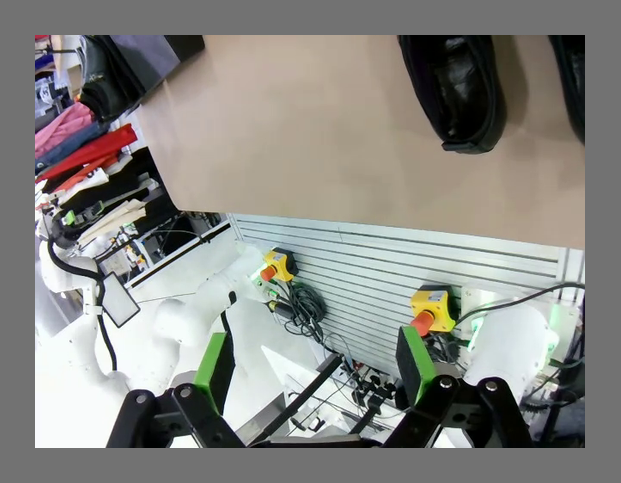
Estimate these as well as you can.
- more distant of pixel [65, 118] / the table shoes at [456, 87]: Pixel [65, 118].
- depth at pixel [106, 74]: 0.538 meters.
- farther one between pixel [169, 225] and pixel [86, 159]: Pixel [169, 225].
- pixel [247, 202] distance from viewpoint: 0.661 meters.
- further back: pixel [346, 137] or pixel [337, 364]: Pixel [337, 364].
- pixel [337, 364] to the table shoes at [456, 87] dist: 0.726 meters.
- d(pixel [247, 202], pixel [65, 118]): 1.662 meters.
